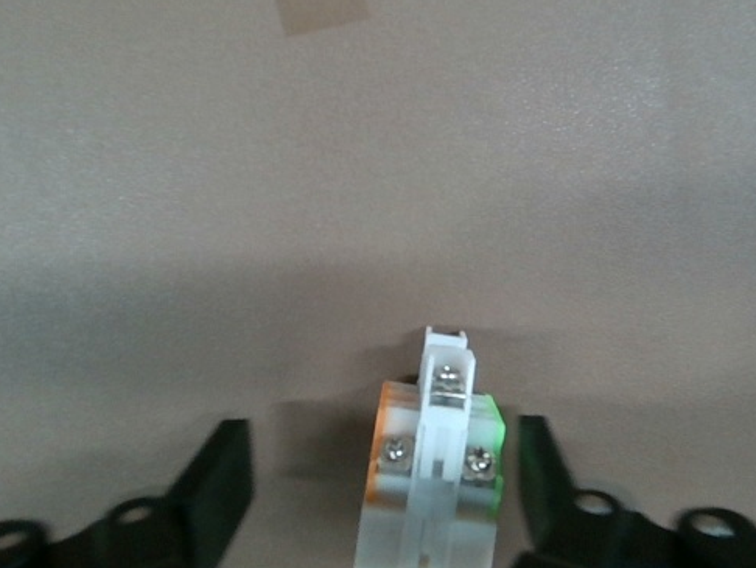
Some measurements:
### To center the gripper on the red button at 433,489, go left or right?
Right.

